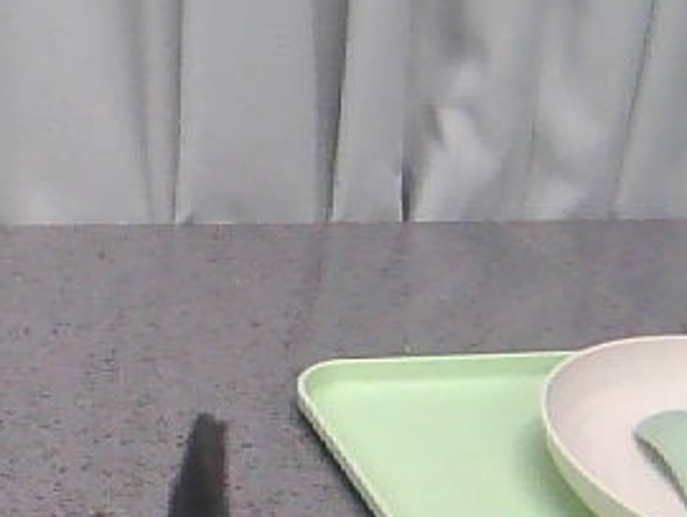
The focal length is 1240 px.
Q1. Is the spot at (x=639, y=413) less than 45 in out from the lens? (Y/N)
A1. Y

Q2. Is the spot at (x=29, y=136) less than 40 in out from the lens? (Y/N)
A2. Y

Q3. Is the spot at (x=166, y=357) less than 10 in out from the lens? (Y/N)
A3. N

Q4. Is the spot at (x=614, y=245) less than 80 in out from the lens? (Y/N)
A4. Y

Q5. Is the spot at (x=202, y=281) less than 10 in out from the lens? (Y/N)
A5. N

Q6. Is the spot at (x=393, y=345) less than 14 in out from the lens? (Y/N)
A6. N

